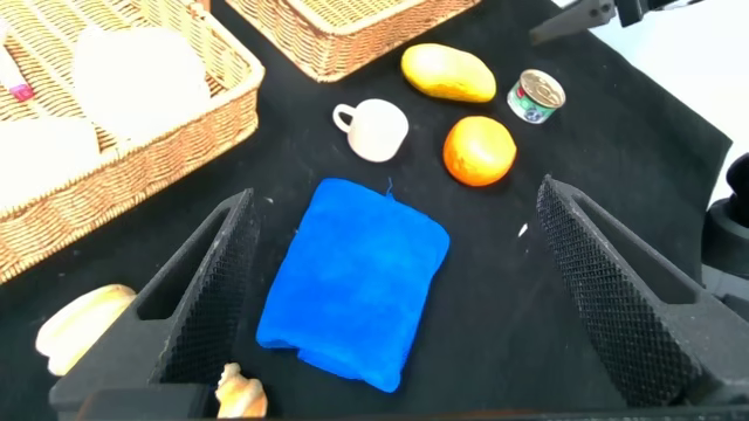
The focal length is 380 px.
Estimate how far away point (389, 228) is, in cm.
31.7
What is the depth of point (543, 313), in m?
0.358
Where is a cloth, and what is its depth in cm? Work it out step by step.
Location: (356, 281)
Edges: (322, 370), (386, 194)
Apparent size = √((386 − 322)² + (370 − 194)²) = 187 px
Actual size ≈ 15.2 cm
Distance from the camera = focal length × actual size / apparent size = 380 × 15.2 / 187 = 30.9 cm
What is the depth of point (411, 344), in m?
0.305
